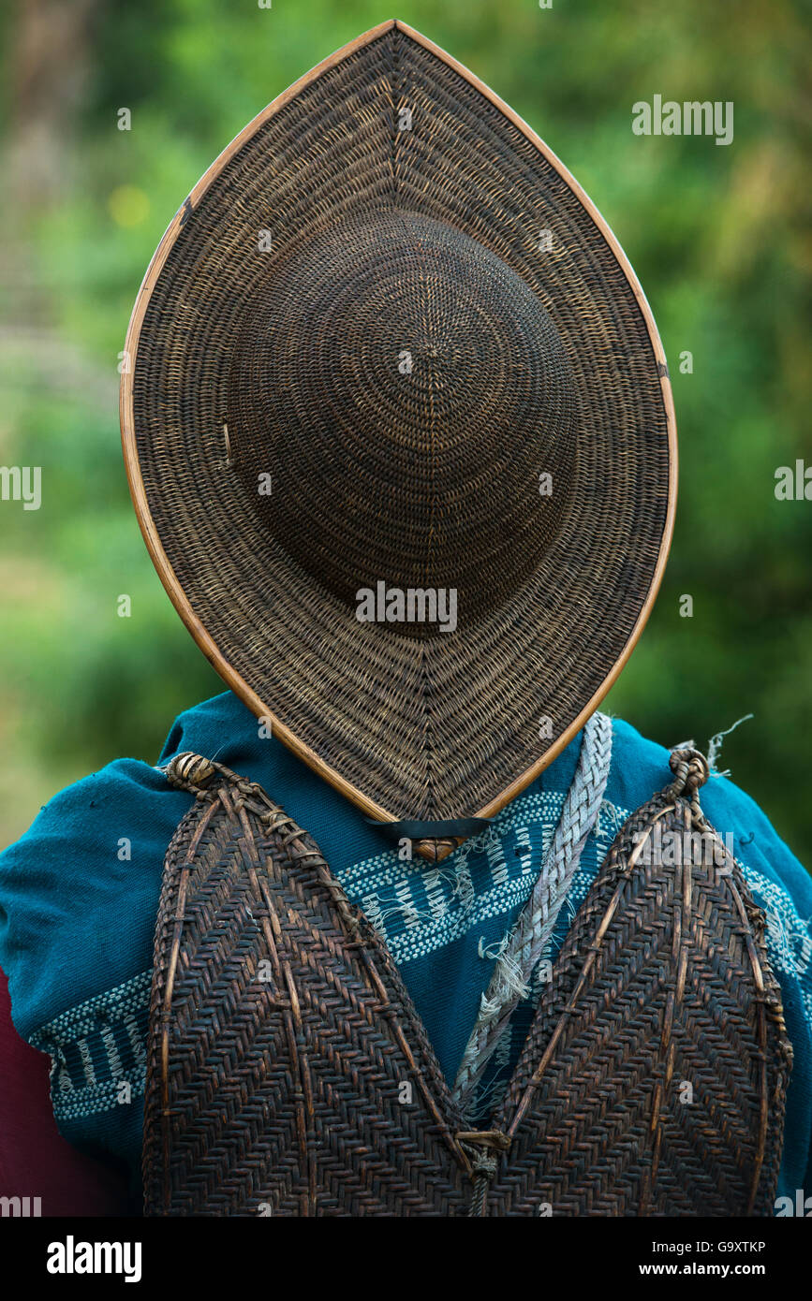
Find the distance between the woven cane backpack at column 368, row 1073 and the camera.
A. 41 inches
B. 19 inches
A.
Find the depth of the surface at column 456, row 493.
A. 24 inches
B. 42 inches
B.
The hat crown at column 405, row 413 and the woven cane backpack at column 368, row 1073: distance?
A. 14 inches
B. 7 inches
A.
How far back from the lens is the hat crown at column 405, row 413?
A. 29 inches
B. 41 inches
B.
